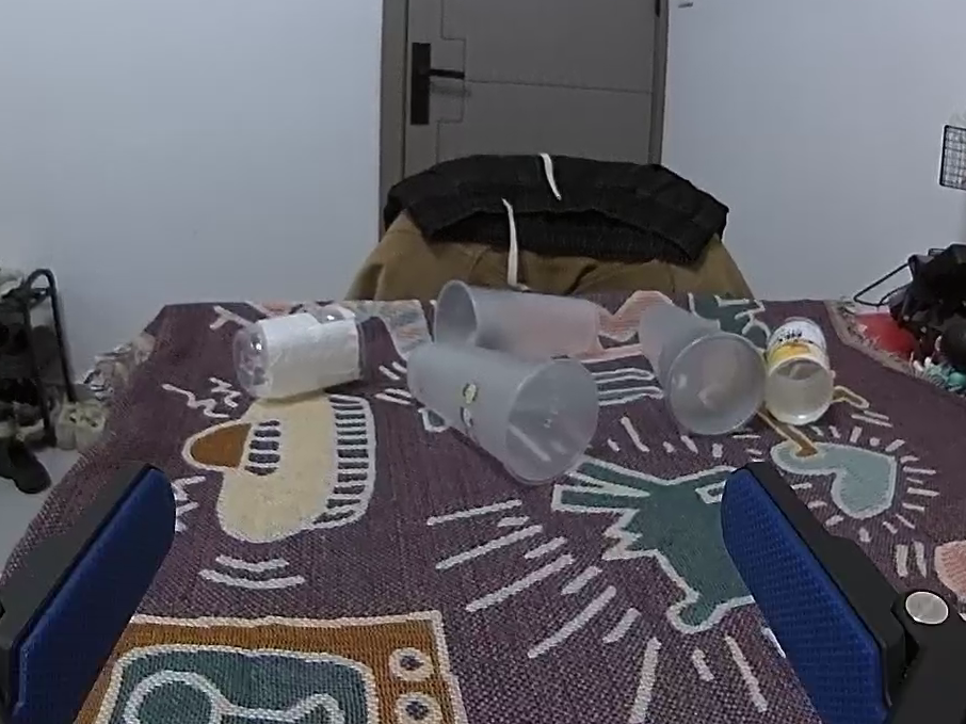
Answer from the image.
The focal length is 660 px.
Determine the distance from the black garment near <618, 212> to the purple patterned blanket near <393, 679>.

Around 30.0 in

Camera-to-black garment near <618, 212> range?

Around 36.2 in

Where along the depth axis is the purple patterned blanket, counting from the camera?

Around 10.3 in

